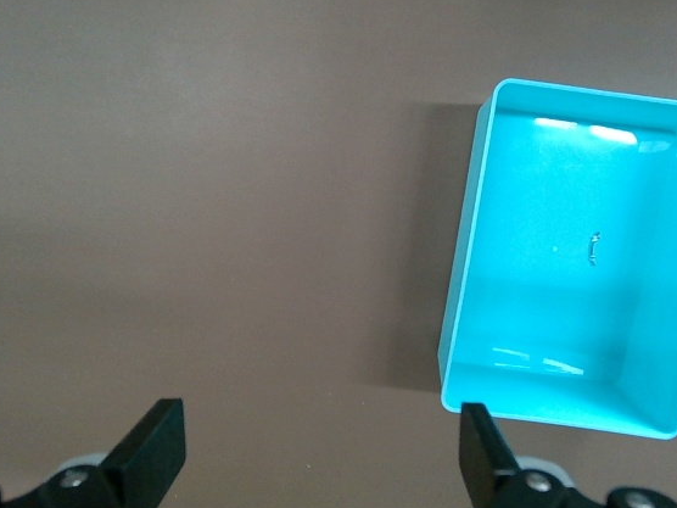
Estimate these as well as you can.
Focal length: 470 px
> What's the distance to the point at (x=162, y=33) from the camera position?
51.4 centimeters
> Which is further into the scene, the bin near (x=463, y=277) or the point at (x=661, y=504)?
the bin near (x=463, y=277)
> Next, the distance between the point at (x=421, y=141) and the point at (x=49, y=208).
44.0 centimeters
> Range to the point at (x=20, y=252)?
57.4 centimeters
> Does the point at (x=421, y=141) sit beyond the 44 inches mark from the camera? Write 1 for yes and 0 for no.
0
